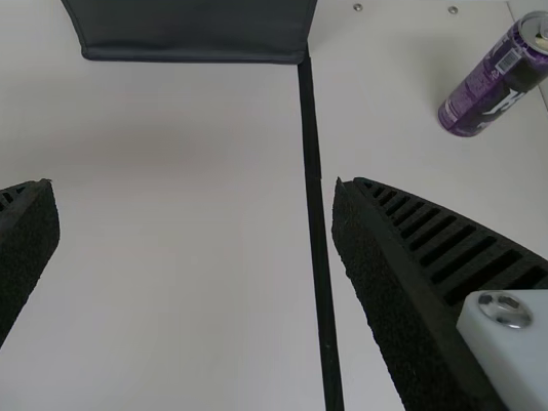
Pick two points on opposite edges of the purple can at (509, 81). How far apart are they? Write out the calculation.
Real size: about 5.5 cm
Opposite edges: (483, 58), (525, 95)
Apparent size = sqrt((525 - 483)^2 + (95 - 58)^2) = 56 px
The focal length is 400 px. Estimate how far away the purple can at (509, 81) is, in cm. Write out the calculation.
Distance from the camera = focal length * real size / apparent size = 400 * 5.5 / 56 = 39.3 cm
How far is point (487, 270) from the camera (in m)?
0.074
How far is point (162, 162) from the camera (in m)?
0.475
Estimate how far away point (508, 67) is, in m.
0.388
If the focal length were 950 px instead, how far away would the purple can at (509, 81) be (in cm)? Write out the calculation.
Distance from the camera = focal length * real size / apparent size = 950 * 5.5 / 56 = 93.3 cm
